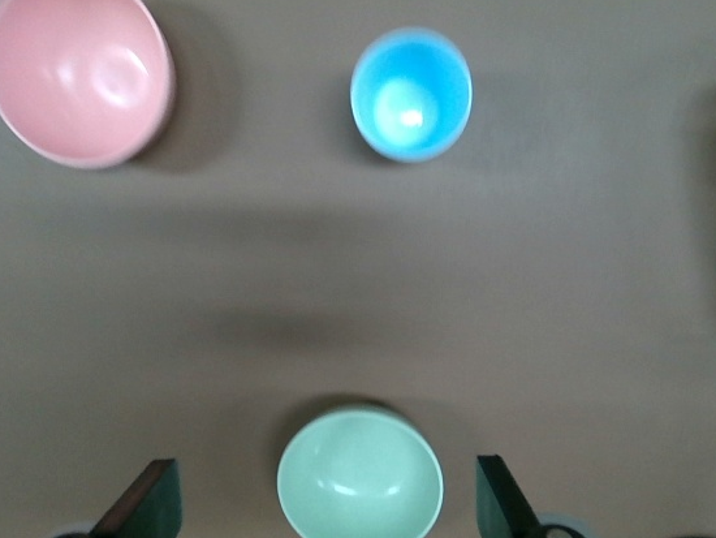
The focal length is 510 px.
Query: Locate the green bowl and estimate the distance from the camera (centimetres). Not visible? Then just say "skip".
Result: 359,482, 45 centimetres
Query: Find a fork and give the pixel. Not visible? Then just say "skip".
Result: skip
